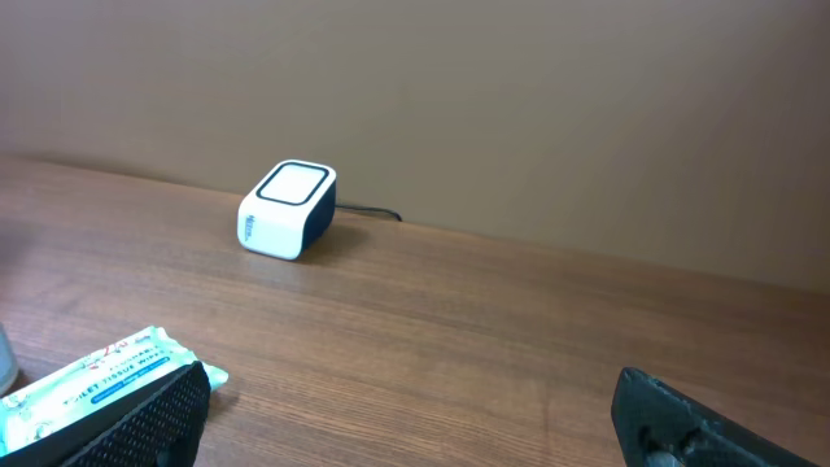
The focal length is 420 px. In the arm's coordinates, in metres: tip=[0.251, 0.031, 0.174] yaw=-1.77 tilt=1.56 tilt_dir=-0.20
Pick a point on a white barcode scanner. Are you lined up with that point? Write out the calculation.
White barcode scanner: at (287, 208)
Spot straight below the gripper: below the picture
Offset right in the picture ~ -0.135 m
Offset up in the picture ~ 0.390 m
Picture right, in the arm's axes = (cos(yaw), sin(yaw)) = (cos(-1.77), sin(-1.77)) = (-0.198, -0.980)
Picture up, in the arm's axes = (-sin(yaw), cos(yaw)) = (0.980, -0.198)
Move = offset right * picture right + offset up * picture up = -0.135 * (-0.198, -0.980) + 0.390 * (0.980, -0.198) = (0.409, 0.055) m
Goal = tip + move = (0.251, 0.031) + (0.409, 0.055) = (0.660, 0.086) m
Distance to move = sqrt(0.409**2 + 0.055**2) = 0.413 m
Lined up (within 0.02 m)? 0.413 >= 0.02, so no
